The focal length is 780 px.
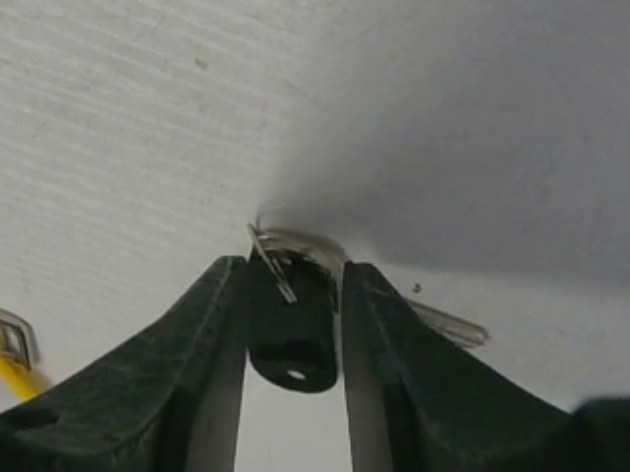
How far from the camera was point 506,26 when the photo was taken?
0.376 ft

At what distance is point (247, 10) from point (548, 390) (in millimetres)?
107

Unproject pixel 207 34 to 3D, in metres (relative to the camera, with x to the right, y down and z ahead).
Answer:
(-0.018, -0.034, 0.129)

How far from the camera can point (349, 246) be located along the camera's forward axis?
6.21 inches

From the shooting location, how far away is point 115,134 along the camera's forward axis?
152 mm

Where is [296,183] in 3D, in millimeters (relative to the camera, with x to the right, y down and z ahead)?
(-4, -10, 149)

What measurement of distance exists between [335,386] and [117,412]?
0.406 feet

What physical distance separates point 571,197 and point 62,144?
0.100 meters

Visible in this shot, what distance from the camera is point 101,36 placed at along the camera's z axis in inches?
5.33

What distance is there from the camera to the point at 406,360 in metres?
0.092

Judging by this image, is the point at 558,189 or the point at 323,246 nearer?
the point at 558,189

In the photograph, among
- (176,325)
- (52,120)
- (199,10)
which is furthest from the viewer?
(52,120)

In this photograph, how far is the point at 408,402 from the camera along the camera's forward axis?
0.261 ft

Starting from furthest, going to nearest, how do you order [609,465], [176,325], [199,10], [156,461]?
1. [199,10]
2. [176,325]
3. [156,461]
4. [609,465]

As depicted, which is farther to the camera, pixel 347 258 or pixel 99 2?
pixel 347 258

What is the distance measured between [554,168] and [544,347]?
48 millimetres

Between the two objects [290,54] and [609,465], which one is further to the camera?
[290,54]

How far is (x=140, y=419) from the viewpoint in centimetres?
7.1

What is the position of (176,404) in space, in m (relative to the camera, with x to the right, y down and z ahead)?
(-0.014, 0.017, 0.079)

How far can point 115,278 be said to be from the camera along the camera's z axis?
187 millimetres

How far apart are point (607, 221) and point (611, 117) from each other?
23mm

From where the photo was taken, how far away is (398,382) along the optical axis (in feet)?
0.281
